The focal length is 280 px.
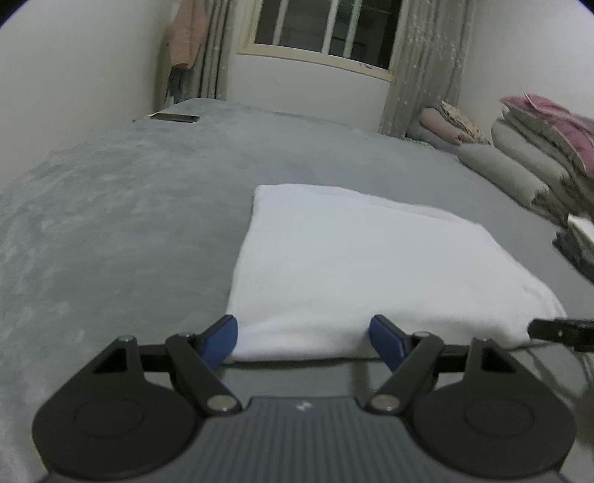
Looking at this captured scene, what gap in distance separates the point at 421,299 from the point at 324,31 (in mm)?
2666

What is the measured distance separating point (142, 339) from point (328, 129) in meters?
1.02

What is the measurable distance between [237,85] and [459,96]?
208.4 cm

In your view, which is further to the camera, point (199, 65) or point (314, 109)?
point (314, 109)

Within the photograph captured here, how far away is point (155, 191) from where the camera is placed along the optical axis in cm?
30.0

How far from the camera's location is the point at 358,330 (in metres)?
0.16

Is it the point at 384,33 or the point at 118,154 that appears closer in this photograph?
the point at 118,154

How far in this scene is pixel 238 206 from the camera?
30.7 centimetres

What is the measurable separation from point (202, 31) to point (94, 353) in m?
2.31

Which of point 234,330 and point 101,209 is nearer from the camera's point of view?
point 234,330

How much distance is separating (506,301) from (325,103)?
2.37 metres

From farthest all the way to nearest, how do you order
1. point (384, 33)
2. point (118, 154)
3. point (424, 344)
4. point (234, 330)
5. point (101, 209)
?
point (384, 33) → point (118, 154) → point (101, 209) → point (234, 330) → point (424, 344)

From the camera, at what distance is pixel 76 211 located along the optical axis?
227mm

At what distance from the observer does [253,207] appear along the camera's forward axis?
0.949 ft

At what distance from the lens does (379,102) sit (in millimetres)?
2157

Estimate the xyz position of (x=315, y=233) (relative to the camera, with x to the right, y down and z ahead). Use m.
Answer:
(0.009, -0.021, 0.237)

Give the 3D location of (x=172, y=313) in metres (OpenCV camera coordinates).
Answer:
(-0.086, 0.036, 0.164)

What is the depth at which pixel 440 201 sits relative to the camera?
50.7 cm

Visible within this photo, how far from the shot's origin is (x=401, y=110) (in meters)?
2.07

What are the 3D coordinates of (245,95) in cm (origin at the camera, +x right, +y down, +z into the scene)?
(-50.5, -138.0, 203.1)

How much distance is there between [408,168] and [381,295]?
25.38 inches

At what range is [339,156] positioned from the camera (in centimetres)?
62.3

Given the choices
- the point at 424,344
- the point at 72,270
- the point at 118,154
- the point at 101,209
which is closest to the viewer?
the point at 424,344
